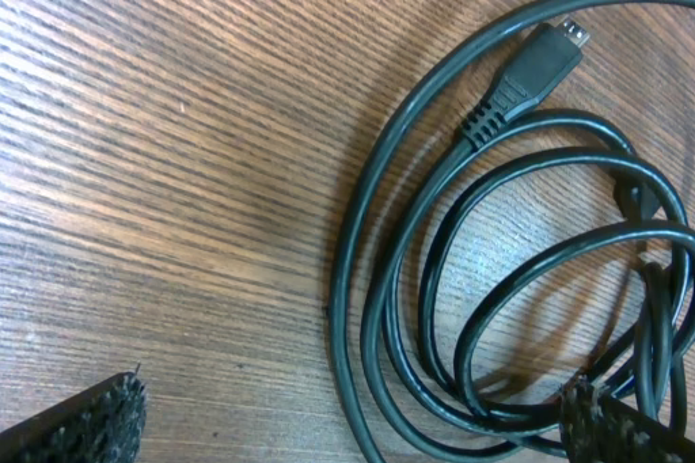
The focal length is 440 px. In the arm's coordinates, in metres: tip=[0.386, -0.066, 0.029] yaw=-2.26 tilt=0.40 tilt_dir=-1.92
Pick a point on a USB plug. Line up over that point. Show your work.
USB plug: at (546, 56)
Where the gripper would land: (303, 316)
Error right in the picture ≈ 0.067 m
Error up in the picture ≈ 0.075 m
Picture right, in the arm's axes = (cos(yaw), sin(yaw)) = (cos(-2.26), sin(-2.26)) = (-0.636, -0.772)
Picture up, in the arm's axes = (-sin(yaw), cos(yaw)) = (0.772, -0.636)
Move = error right · picture right + error up · picture up = 0.067 · (-0.636, -0.772) + 0.075 · (0.772, -0.636) = (0.015, -0.099) m
Goal = tip + move = (0.386, -0.066) + (0.015, -0.099) = (0.401, -0.165) m
Length of the move = √(0.015² + (-0.099)²) = 0.100 m
Lined up already (within 0.02 m)? 0.100 ≥ 0.02, so no
